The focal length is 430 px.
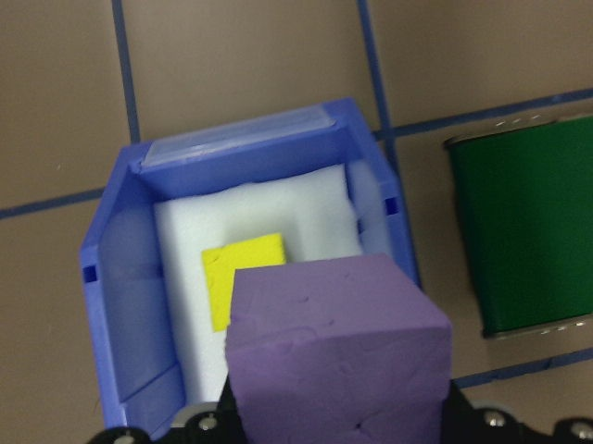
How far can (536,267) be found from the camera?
328mm

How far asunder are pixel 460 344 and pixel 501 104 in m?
0.229

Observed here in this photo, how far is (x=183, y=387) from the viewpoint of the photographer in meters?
0.358

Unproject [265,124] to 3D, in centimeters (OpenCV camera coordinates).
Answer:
(-2.9, -8.1, 35.3)

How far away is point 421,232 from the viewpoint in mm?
400

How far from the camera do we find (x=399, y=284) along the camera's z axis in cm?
13.3

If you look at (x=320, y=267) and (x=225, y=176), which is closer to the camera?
(x=320, y=267)

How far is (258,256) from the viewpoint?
318mm

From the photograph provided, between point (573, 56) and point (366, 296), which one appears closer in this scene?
point (366, 296)

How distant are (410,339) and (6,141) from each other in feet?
1.478

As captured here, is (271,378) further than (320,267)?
No

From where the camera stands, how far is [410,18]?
1.364 ft

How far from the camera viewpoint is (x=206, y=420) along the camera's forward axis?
0.109m

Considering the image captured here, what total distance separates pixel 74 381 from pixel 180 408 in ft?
0.402

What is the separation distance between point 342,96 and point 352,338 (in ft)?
1.115

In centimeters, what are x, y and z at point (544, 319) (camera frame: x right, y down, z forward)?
(18.5, 7.4, 32.4)

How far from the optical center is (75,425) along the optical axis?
391 mm

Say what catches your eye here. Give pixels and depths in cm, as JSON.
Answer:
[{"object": "purple block", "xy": [337, 344], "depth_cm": 10.8}]
